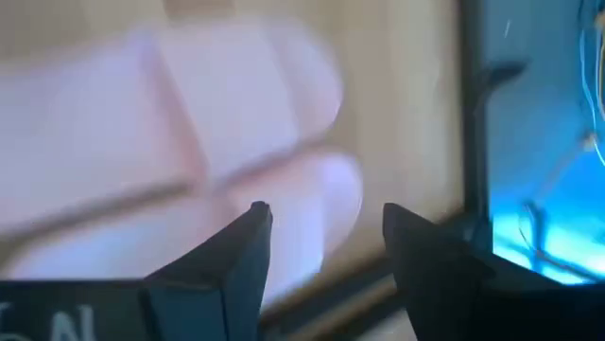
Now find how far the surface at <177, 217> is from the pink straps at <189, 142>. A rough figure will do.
Close to 6 cm.

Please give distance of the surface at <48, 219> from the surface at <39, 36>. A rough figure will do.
11 cm or so.

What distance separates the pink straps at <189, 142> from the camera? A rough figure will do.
Roughly 23 cm from the viewpoint.

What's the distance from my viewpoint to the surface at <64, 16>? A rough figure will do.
I'd estimate 18 cm.

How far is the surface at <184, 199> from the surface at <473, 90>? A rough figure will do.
Roughly 32 cm in a straight line.

